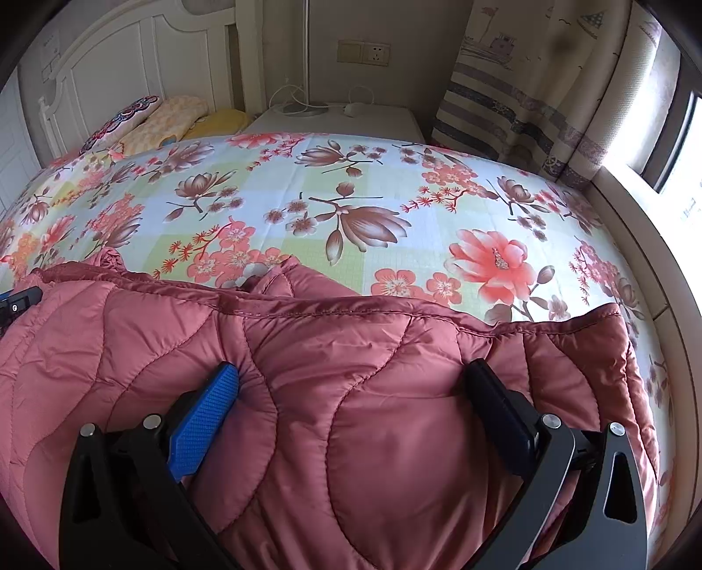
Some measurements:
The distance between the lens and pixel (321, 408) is 92 millimeters.
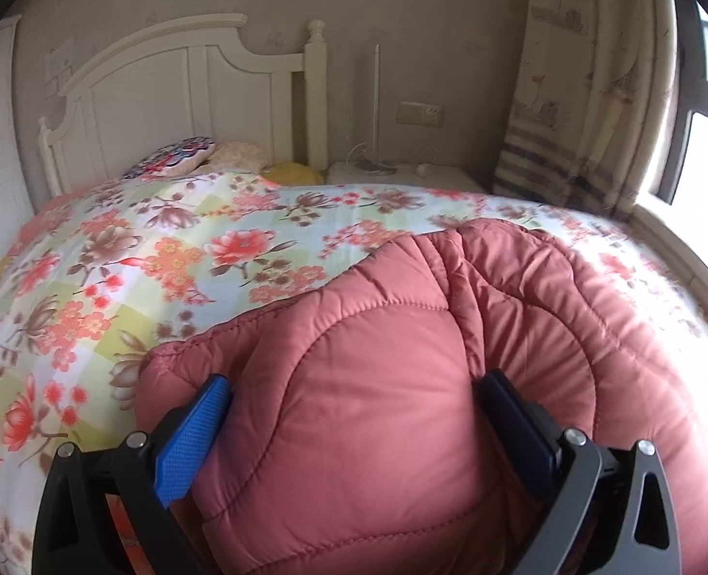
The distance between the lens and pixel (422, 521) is 64 millimeters.
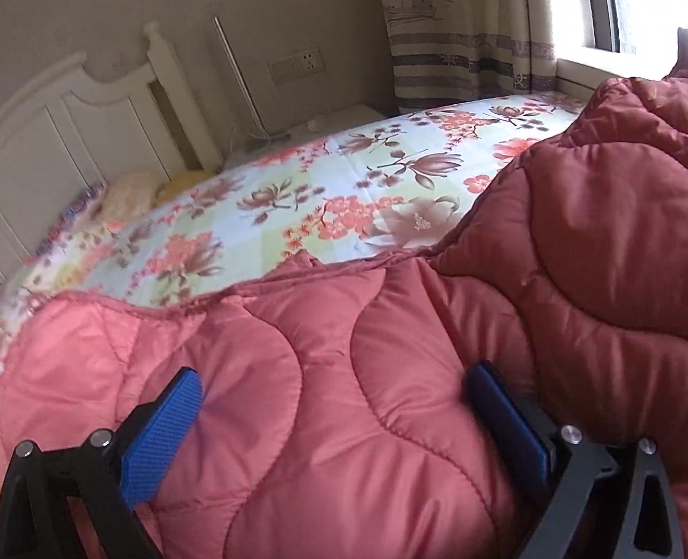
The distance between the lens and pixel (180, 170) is 948 millimeters.
